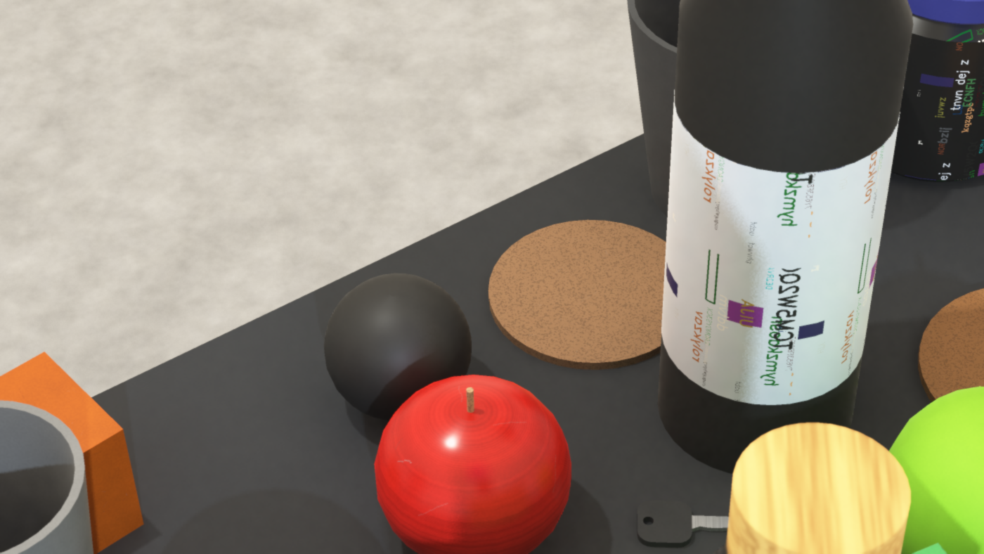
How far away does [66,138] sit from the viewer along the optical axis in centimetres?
229.1

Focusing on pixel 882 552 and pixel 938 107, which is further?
pixel 938 107

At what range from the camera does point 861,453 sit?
34.1cm

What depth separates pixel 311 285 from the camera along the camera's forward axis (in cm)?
210.2

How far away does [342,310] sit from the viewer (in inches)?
29.42

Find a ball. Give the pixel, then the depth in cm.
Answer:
[394,342], 73.3 cm

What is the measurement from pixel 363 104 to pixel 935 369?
1.598 meters

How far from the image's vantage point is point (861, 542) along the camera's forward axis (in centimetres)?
32.7

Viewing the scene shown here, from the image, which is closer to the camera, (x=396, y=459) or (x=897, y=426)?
(x=396, y=459)

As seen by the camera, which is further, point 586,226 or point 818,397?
point 586,226

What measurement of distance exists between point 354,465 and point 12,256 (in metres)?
1.469

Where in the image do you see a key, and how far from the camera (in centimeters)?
(672, 524), 72.8 centimeters

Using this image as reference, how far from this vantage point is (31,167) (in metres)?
2.254

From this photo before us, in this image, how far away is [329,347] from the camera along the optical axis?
74.8cm

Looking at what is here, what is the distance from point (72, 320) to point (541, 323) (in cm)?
134.7

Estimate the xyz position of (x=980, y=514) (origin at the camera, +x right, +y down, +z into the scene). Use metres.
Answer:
(0.162, 0.079, 0.658)

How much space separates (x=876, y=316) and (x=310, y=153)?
1507mm

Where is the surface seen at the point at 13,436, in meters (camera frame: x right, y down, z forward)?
(-0.153, 0.051, 0.634)

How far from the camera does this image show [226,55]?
2401 millimetres
